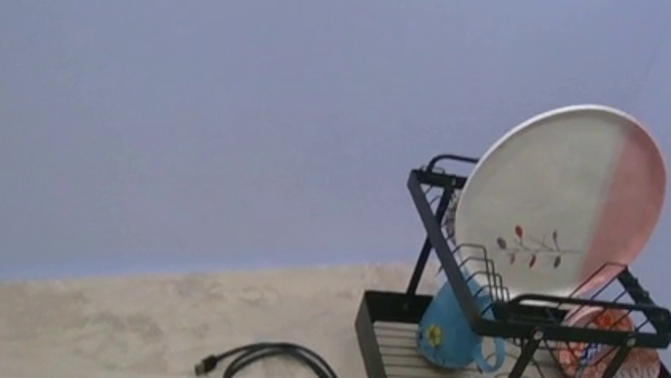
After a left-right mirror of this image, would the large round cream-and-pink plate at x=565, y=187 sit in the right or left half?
Left

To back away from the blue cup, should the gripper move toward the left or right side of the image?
Left

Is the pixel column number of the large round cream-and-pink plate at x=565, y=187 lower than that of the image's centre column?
No

